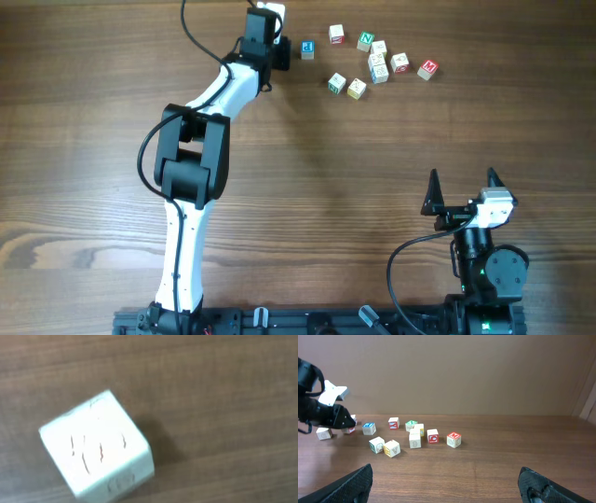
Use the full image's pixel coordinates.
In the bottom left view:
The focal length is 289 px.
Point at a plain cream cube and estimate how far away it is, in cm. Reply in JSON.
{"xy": [97, 451], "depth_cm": 10.5}
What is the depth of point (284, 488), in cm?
13.5
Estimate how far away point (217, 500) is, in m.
0.13
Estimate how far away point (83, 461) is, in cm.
10.3
